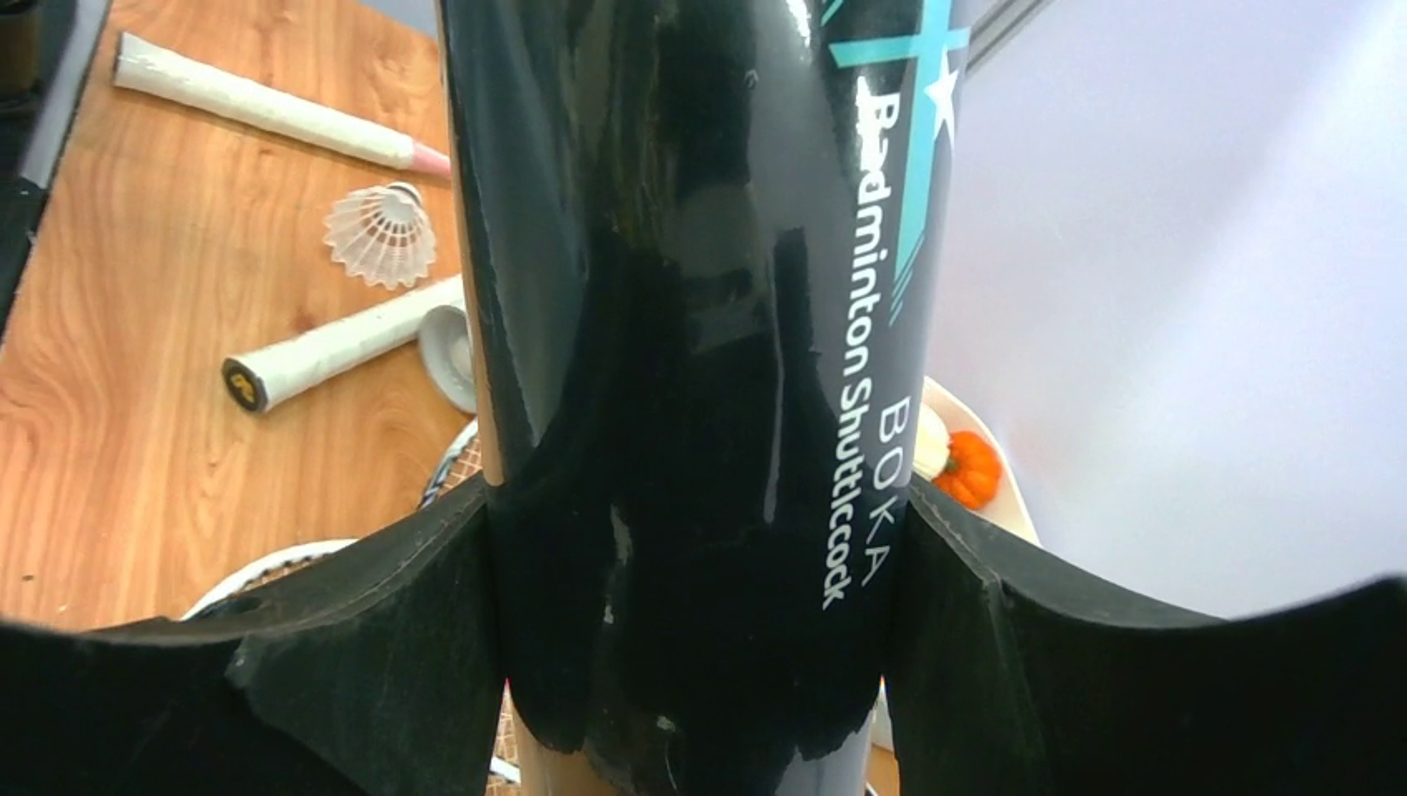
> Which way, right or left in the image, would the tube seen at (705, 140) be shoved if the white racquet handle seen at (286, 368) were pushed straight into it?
Right
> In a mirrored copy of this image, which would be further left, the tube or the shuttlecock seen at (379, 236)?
The tube
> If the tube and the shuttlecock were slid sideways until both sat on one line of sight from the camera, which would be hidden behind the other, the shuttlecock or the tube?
The shuttlecock
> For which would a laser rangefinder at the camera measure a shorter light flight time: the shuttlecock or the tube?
The tube
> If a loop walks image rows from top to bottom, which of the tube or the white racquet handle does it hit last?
The white racquet handle
